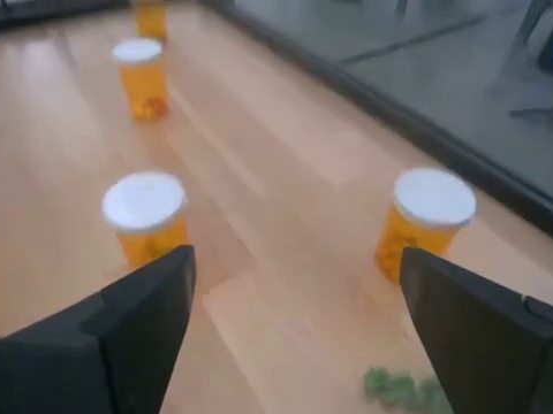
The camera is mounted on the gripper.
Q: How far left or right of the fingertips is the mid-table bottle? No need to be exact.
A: Left by 7 cm.
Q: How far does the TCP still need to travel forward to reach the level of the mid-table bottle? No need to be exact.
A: 8 cm.
